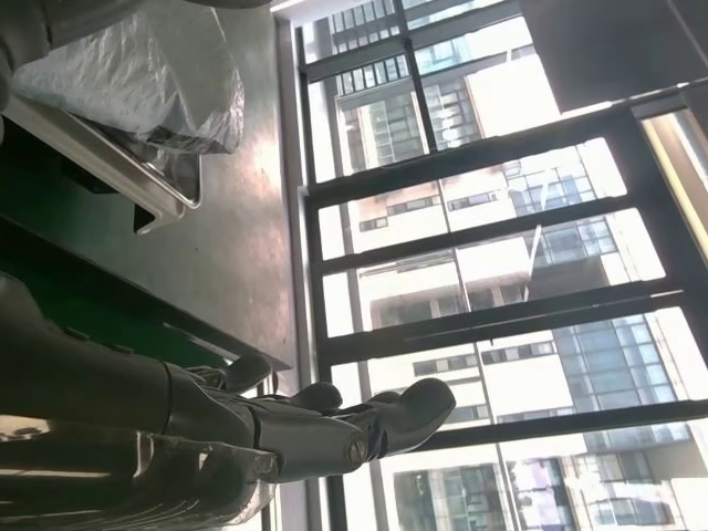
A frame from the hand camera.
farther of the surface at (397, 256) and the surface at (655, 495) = surface at (397, 256)
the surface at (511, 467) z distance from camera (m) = 2.5
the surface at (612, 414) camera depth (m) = 2.4
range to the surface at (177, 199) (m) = 0.4
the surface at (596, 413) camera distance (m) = 2.5
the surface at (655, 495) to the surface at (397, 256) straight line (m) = 1.8
